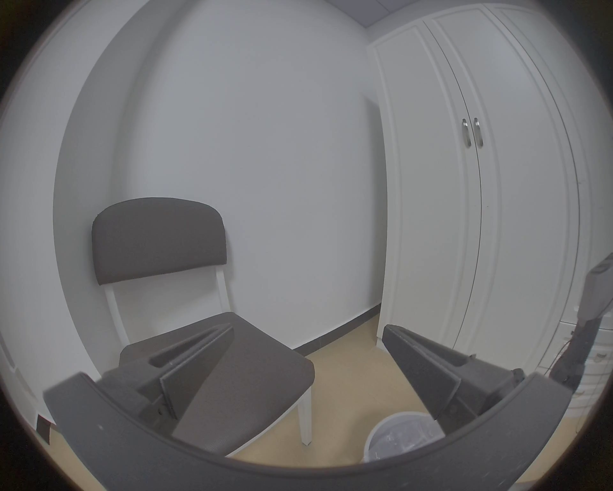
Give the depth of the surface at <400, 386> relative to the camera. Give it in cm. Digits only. 54.3
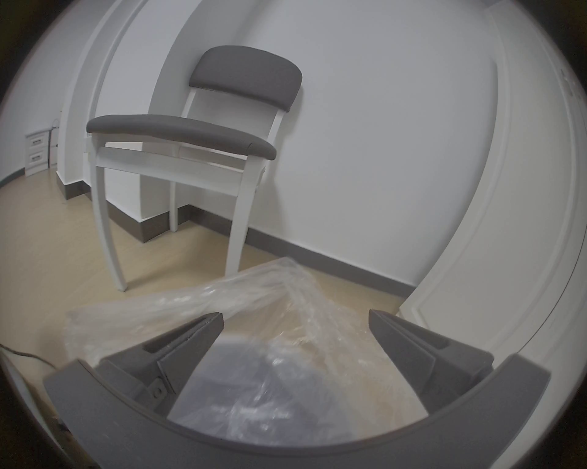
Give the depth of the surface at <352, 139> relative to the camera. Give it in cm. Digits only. 51.1
